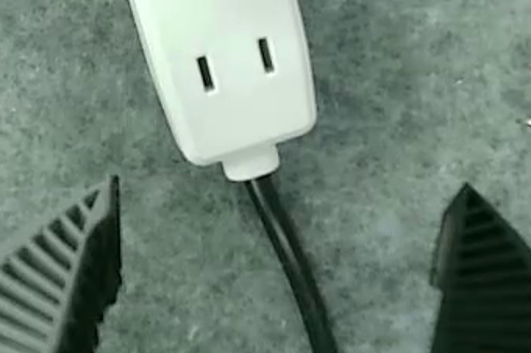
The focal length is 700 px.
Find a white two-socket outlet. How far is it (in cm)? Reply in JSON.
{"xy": [217, 32], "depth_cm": 13.0}
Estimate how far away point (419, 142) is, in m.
0.16
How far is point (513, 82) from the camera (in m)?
0.16
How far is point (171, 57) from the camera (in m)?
0.13
